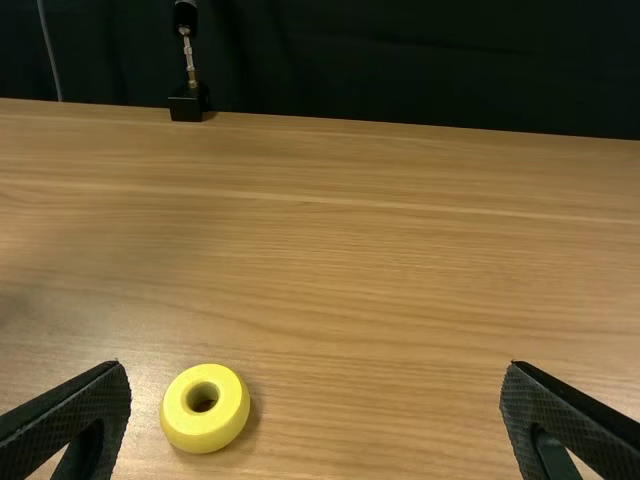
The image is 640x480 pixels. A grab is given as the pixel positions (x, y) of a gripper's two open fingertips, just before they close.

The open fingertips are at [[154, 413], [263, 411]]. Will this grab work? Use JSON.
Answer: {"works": true}

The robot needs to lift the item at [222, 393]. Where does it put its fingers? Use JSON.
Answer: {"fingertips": [[144, 440], [266, 392]]}

